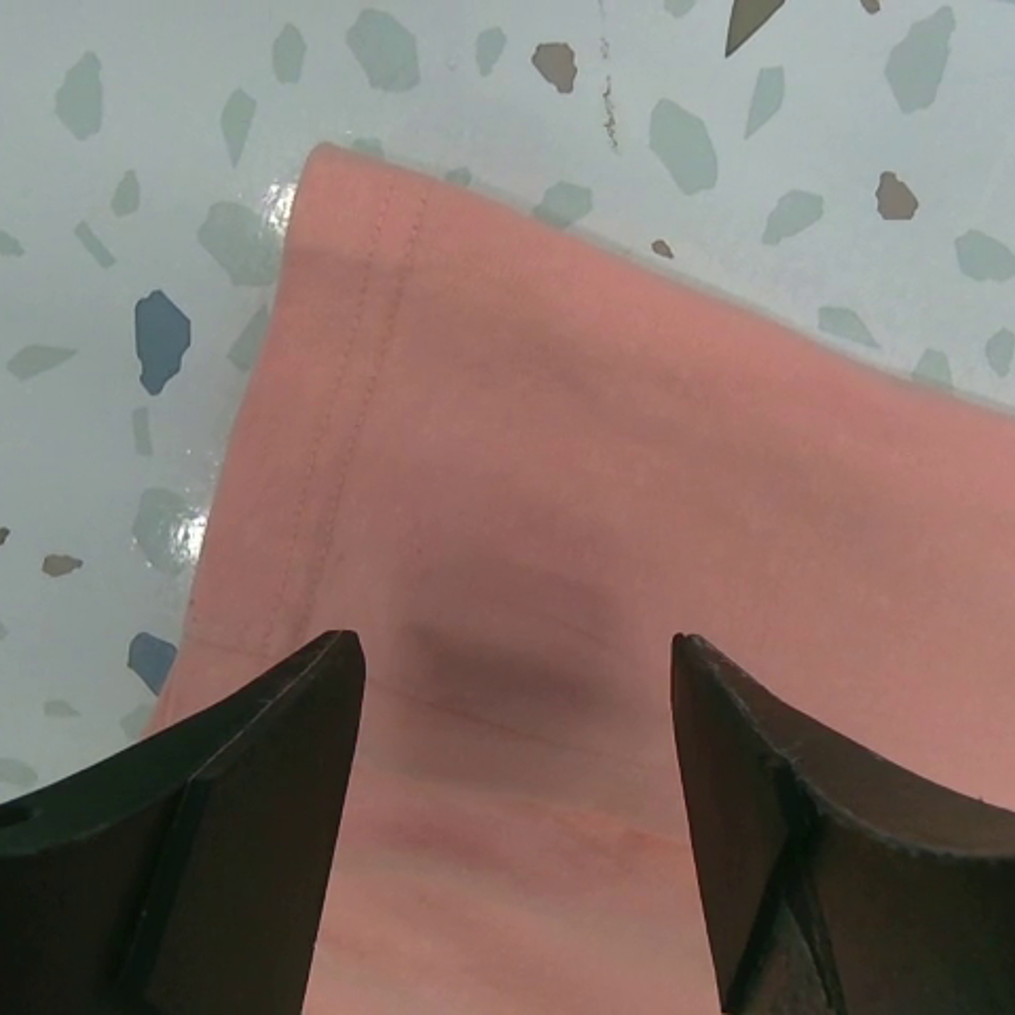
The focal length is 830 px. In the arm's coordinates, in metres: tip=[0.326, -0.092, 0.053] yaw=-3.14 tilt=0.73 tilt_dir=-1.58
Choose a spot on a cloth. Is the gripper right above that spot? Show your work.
Cloth: pixel (519, 459)
Spot straight below the gripper: (519, 601)
Error right in the picture ≈ 0.000 m
Error up in the picture ≈ 0.032 m
Picture right, in the arm's axes = (cos(yaw), sin(yaw)) = (cos(-3.14), sin(-3.14)) = (-1.000, -0.002)
Picture up, in the arm's axes = (-sin(yaw), cos(yaw)) = (0.002, -1.000)
Move = error right × picture right + error up × picture up = 0.000 × (-1.000, -0.002) + 0.032 × (0.002, -1.000) = (0.000, -0.032) m
Goal = tip + move = (0.326, -0.092) + (0.000, -0.032) = (0.326, -0.124) m
Length of the move = √(0.000² + (-0.032)²) = 0.032 m
Lined up (within 0.02 m)? 0.032 ≥ 0.02, so no
